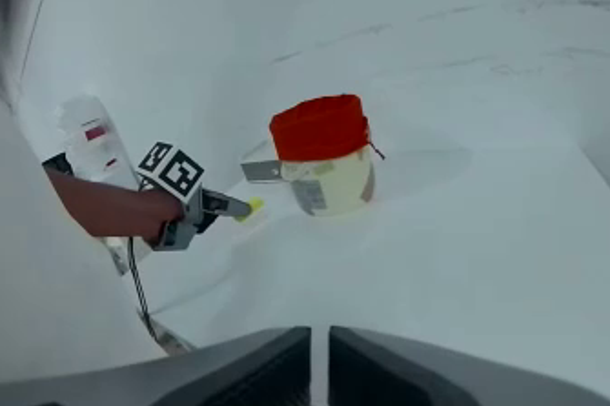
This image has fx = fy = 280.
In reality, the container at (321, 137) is 16.7 centimeters wide.
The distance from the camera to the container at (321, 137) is 45.9 centimeters.
